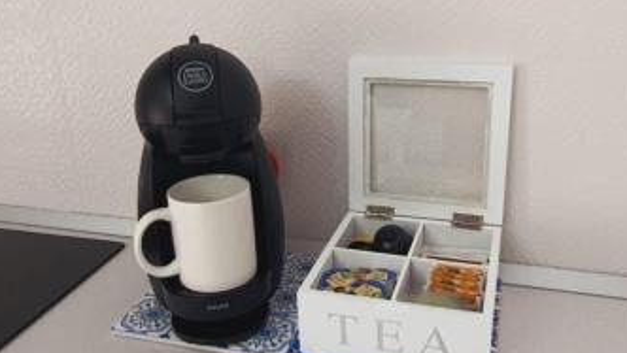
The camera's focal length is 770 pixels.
**Range to the tea box glass lid? Give it in cm. Tell me briefly.**
I'd say 80 cm.

**Width across the mug handle, please. Give it in cm. Tell me briefly.**
About 4 cm across.

**Measured side to side, is the tea box glass lid larger than 36 cm? Answer yes or no.**
No

**Let me know the length of the black coffee machine. Give it in cm. Tell me briefly.**
27 cm end to end.

